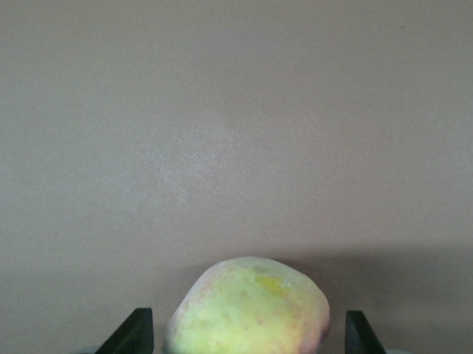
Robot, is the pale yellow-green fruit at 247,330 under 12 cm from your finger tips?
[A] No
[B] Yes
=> B
